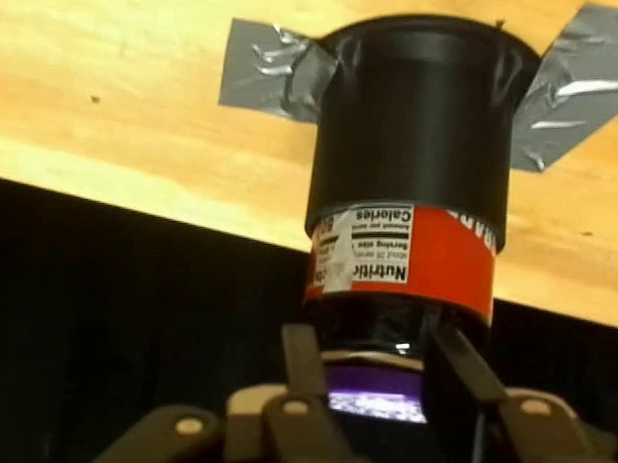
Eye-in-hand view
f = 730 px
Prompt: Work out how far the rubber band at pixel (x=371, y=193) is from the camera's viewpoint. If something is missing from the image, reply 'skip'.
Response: skip

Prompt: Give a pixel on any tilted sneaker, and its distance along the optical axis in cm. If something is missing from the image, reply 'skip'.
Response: skip

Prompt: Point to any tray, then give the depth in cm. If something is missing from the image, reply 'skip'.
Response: skip

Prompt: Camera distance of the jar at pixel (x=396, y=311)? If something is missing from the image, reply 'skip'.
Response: 25.6 cm.

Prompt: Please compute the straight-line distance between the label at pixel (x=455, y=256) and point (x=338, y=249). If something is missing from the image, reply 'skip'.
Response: About 4.2 cm, straight-line.

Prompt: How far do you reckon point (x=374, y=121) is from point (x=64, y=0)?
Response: roughly 13.1 cm

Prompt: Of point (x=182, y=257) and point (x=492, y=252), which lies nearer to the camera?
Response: Point (x=492, y=252).

